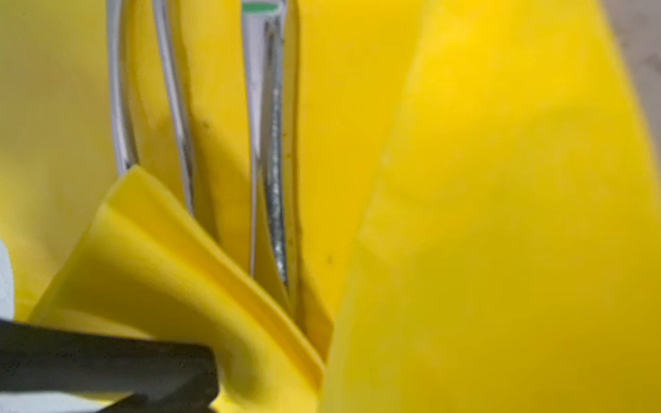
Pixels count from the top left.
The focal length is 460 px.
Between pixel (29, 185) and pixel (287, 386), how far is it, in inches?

4.7 inches

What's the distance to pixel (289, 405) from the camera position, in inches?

4.2 inches

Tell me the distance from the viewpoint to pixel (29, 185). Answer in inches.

6.5 inches

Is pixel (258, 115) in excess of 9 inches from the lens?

no

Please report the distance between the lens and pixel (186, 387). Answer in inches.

4.3 inches

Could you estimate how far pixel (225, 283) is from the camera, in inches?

4.0 inches

